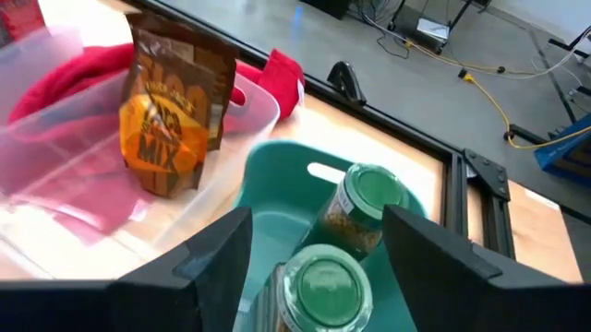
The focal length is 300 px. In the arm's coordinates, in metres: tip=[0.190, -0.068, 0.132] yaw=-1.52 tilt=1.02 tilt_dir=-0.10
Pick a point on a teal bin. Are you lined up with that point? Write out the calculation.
Teal bin: pixel (277, 171)
Where the gripper would land if it went straight down: (292, 259)
Gap right in the image ≈ 0.001 m
Gap up in the image ≈ 0.095 m
Image right, in the arm's axes = (cos(yaw), sin(yaw)) = (cos(-1.52), sin(-1.52)) = (0.051, -0.999)
Image up, in the arm's axes = (-sin(yaw), cos(yaw)) = (0.999, 0.051)
Move = gap right × image right + gap up × image up = 0.001 × (0.051, -0.999) + 0.095 × (0.999, 0.051) = (0.095, 0.004) m
Goal = tip + move = (0.190, -0.068) + (0.095, 0.004) = (0.285, -0.064) m
Distance to move = √(0.095² + 0.004²) = 0.095 m
Lined up (within 0.02 m)? 0.095 ≥ 0.02, so no
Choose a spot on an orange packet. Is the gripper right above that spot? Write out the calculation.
Orange packet: pixel (175, 87)
Where the gripper would land if it went straight down: (292, 259)
Gap right in the image ≈ -0.080 m
Gap up in the image ≈ 0.111 m
Image right, in the arm's axes = (cos(yaw), sin(yaw)) = (cos(-1.52), sin(-1.52)) = (0.051, -0.999)
Image up, in the arm's axes = (-sin(yaw), cos(yaw)) = (0.999, 0.051)
Move = gap right × image right + gap up × image up = -0.080 × (0.051, -0.999) + 0.111 × (0.999, 0.051) = (0.107, 0.086) m
Goal = tip + move = (0.190, -0.068) + (0.107, 0.086) = (0.297, 0.018) m
Distance to move = √(0.107² + 0.086²) = 0.137 m
Lined up (within 0.02 m)? 0.137 ≥ 0.02, so no
